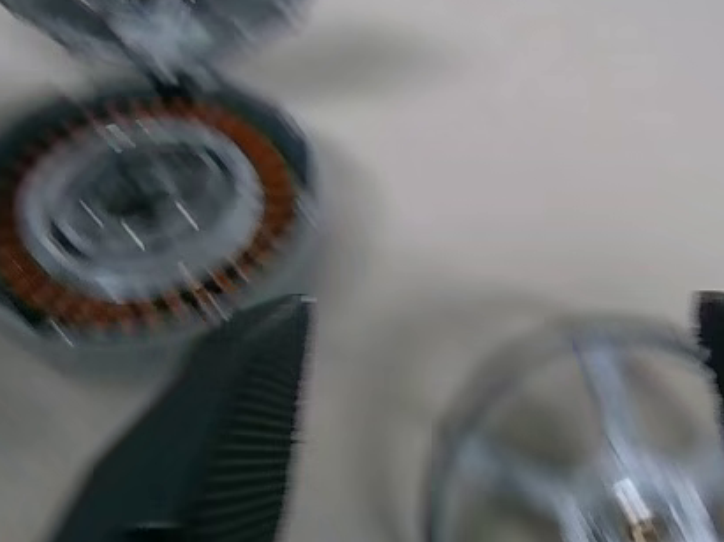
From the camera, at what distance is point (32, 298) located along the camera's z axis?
0.550 feet

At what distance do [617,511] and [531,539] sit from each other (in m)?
0.026

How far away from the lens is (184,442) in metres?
0.068

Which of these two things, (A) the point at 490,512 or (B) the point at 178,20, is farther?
(B) the point at 178,20

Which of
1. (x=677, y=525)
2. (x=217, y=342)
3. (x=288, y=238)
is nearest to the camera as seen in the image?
(x=217, y=342)

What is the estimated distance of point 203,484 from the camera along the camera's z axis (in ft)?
0.212

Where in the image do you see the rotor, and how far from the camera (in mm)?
[608,521], 130 mm

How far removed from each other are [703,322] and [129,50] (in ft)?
0.551

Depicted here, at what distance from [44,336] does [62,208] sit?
0.040 metres

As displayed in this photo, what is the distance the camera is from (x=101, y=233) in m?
0.177

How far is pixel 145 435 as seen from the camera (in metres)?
0.069

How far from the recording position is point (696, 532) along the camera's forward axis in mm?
132

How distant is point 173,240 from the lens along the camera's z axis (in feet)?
0.580

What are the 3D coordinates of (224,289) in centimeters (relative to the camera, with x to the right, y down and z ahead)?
(-3.2, 0.4, 17.0)

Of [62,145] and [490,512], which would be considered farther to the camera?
[62,145]

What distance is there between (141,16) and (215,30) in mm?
20

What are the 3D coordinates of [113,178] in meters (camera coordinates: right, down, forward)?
(-0.064, -0.024, 0.188)

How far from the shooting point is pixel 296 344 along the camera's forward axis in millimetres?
100
